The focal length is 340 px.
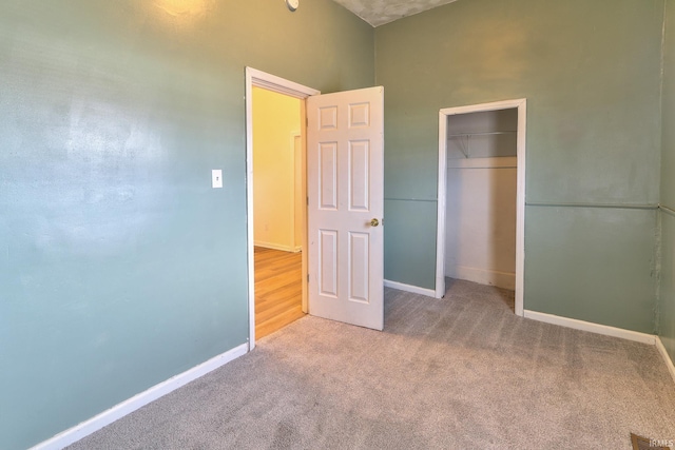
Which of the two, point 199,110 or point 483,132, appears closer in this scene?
point 199,110

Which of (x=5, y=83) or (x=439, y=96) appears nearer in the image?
(x=5, y=83)

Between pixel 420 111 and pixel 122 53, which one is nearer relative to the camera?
pixel 122 53

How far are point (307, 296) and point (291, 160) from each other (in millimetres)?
3341

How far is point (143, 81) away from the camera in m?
1.89

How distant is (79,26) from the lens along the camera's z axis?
164 centimetres

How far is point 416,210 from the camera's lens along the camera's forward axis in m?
3.82

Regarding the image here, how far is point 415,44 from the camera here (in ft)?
12.0

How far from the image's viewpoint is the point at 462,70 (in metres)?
3.39

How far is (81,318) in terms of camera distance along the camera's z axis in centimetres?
173

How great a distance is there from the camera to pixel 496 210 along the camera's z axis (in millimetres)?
4184

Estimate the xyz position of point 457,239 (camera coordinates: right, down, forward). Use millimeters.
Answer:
(1559, 192, 4477)

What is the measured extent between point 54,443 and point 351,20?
3.96m

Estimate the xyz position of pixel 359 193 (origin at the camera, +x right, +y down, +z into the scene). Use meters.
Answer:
(0.18, -0.26, 2.88)

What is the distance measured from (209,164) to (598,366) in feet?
9.61

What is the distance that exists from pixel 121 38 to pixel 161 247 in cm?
113

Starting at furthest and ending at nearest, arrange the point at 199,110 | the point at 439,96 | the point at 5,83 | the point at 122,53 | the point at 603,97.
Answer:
the point at 439,96, the point at 603,97, the point at 199,110, the point at 122,53, the point at 5,83

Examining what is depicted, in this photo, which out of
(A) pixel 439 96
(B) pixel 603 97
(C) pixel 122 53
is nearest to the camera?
(C) pixel 122 53

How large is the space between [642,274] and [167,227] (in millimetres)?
3453

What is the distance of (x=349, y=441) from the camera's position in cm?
167

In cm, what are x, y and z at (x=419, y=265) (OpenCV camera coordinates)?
(92, 45, 385)

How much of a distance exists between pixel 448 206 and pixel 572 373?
2.58 m

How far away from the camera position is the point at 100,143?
173 cm
